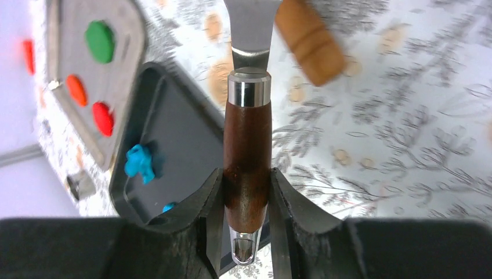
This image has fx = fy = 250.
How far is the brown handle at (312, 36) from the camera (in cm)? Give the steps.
Actual span ≈ 2.5 cm
Endpoints: (291, 50), (325, 28)
Apparent span = √((325 - 291)² + (50 - 28)²) = 40 px
Depth = focal length · actual span / apparent span = 250 · 2.5 / 40 = 15.6 cm
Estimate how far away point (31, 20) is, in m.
0.512
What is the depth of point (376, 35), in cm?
16.0
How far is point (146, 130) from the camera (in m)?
0.363
